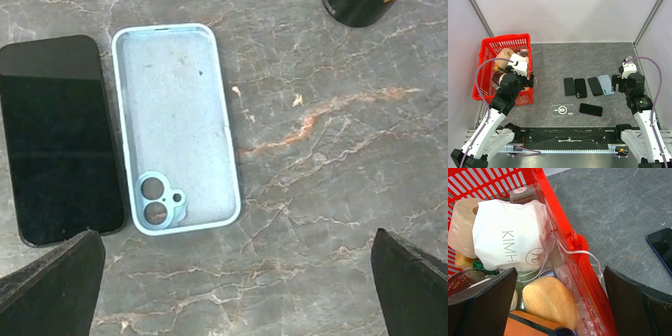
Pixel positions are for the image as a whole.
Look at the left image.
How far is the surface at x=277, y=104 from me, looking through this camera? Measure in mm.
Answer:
~366 mm.
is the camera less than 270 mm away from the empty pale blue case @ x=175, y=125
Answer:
No.
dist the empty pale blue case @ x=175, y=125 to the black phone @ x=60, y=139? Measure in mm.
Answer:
~80 mm.
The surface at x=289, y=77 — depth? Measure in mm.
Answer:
~371 mm.
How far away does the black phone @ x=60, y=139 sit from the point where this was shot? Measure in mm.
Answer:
~338 mm.
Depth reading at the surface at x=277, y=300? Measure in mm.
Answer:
~337 mm.
